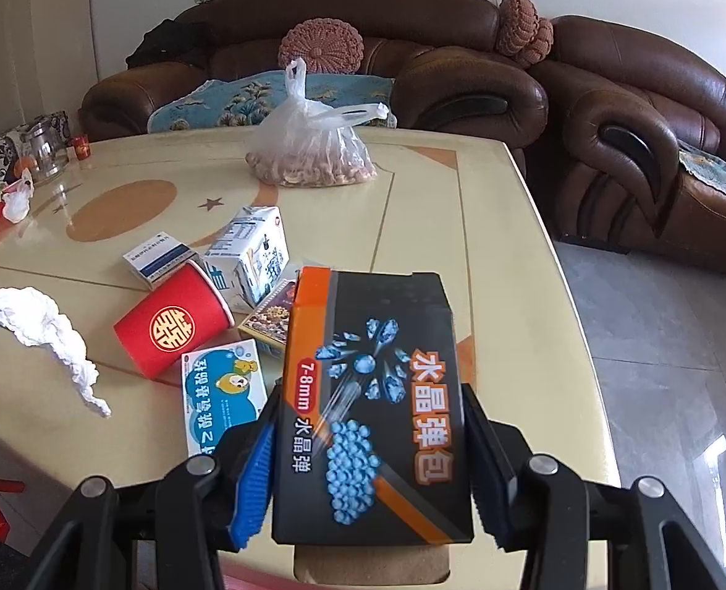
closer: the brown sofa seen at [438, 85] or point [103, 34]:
brown sofa seen at [438, 85]
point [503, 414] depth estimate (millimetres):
259
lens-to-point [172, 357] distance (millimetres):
264
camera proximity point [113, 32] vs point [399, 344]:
point [399, 344]
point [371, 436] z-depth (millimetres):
92
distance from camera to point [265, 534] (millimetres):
192
